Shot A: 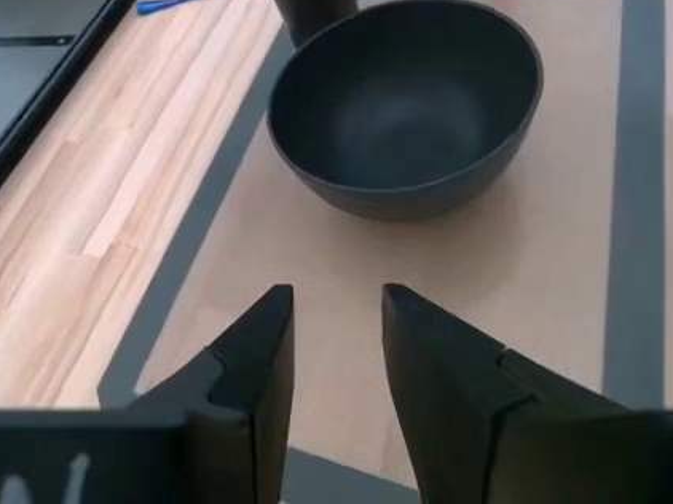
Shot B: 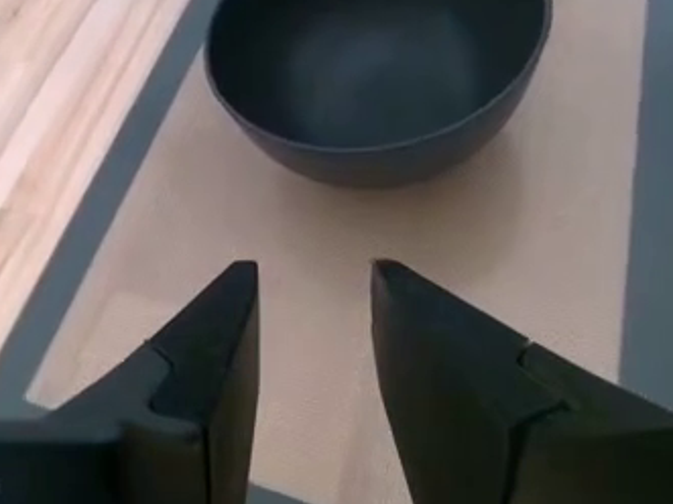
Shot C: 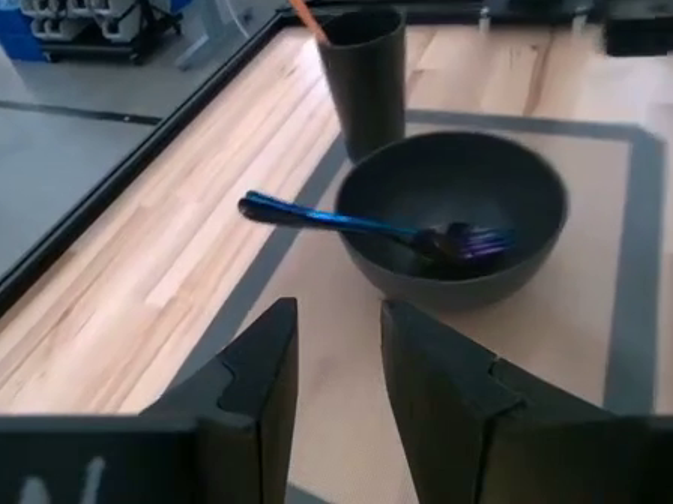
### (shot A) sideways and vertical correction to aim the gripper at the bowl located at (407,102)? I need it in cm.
6.5 right / 1.2 up

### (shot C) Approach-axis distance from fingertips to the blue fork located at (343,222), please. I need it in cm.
21.1

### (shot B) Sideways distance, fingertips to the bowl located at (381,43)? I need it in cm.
5.4 right

